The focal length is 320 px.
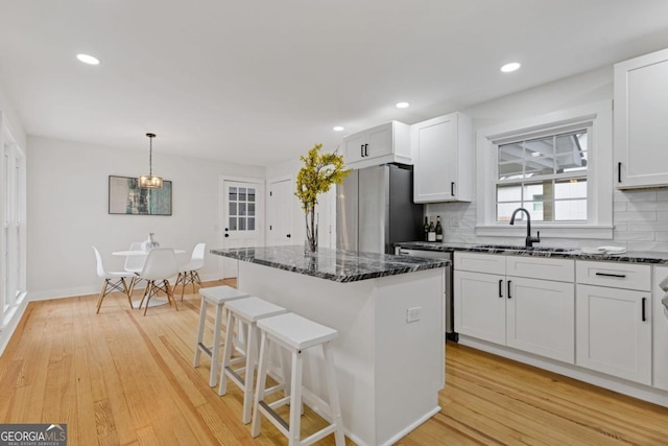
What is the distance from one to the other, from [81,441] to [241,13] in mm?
2550

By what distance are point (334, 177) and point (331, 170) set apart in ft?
0.31

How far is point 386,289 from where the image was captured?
1642 millimetres

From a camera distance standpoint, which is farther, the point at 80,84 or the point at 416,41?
the point at 80,84

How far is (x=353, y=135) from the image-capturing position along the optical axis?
411 cm

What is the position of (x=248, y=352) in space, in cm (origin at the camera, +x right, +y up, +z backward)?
(-48, -73, -183)

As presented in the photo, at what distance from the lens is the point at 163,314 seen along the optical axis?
4.02 metres

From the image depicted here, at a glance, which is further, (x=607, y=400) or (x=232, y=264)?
(x=232, y=264)

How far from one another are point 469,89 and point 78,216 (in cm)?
567

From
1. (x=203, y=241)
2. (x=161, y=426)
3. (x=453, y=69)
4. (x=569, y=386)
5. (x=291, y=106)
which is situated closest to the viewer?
(x=161, y=426)

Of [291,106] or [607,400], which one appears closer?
[607,400]

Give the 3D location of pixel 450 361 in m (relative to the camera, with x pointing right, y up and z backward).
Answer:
(0.96, -1.14, -2.66)

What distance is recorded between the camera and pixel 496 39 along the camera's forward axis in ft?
7.35

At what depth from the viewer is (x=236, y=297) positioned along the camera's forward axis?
2.33 meters

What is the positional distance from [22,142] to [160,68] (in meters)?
3.08

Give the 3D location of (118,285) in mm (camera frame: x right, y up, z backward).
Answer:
(-3415, -992, -5129)

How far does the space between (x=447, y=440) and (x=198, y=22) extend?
2841 mm

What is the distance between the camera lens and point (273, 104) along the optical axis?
3.48 m

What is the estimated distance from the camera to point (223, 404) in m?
2.04

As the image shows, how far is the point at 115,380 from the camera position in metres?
2.35

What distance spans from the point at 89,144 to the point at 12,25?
3482 millimetres

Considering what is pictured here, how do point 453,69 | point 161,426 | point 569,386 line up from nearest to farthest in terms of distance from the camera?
point 161,426, point 569,386, point 453,69

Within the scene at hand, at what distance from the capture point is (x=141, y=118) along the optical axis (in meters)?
3.84
